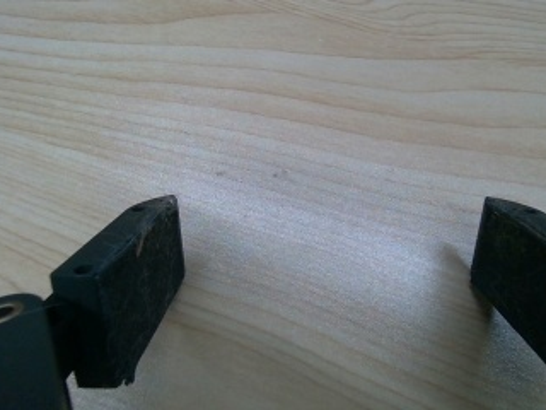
Q1. is the surface at 234,351 nearer to camera compared to the surface at 406,31
1) Yes 2) No
A1. 1) Yes

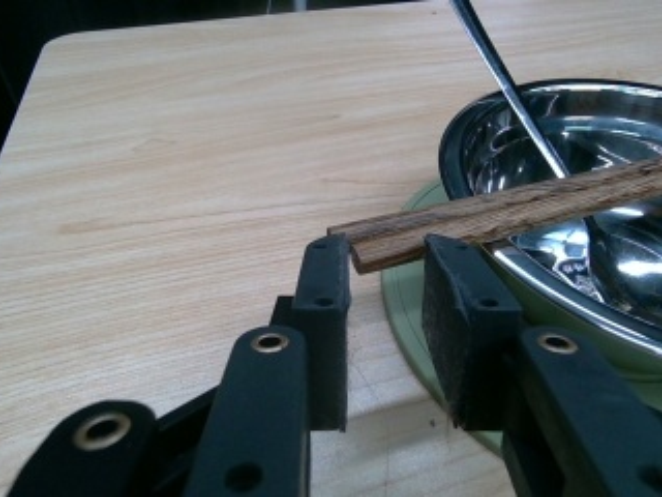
Q2. is the surface at 555,388 nearer to camera compared to the surface at 170,168
1) Yes 2) No
A2. 1) Yes

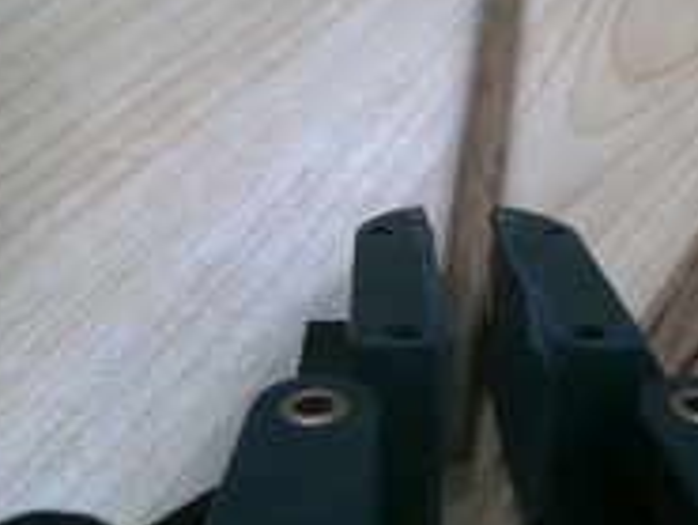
Q3. is the surface at 20,334 nearer to camera compared to the surface at 232,28
1) Yes 2) No
A3. 1) Yes

